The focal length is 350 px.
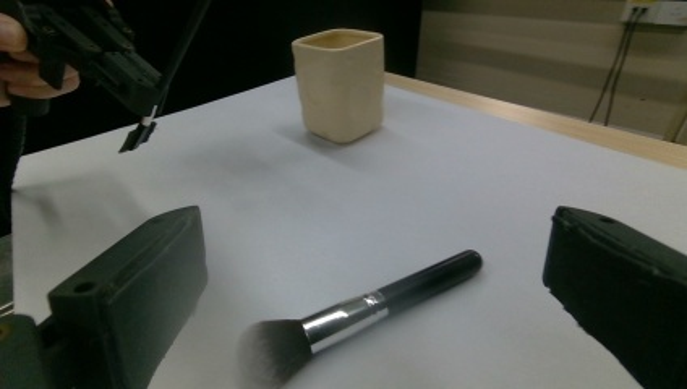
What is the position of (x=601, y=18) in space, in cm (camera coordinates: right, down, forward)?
(84.0, -56.8, 113.3)

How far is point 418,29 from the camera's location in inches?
52.71

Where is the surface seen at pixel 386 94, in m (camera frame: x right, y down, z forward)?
(0.066, -0.149, 0.531)

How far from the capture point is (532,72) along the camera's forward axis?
4.438 ft

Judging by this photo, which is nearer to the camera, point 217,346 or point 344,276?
point 217,346

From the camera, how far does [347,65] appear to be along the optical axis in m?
0.355

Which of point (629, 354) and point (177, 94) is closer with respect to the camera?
point (629, 354)

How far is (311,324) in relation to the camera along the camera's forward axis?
0.198 meters

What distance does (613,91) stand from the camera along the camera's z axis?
119.4 cm

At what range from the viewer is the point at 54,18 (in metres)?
0.227

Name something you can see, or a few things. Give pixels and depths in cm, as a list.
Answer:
- makeup brush [357,320]: 20.5 cm

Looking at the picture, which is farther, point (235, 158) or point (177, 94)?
point (177, 94)

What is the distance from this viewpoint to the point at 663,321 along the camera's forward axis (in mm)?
62

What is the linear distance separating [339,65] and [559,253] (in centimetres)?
31.0

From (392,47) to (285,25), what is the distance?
488mm

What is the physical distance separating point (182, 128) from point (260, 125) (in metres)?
0.112

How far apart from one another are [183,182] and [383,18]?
3.401ft

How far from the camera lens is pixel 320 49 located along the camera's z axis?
35.3cm
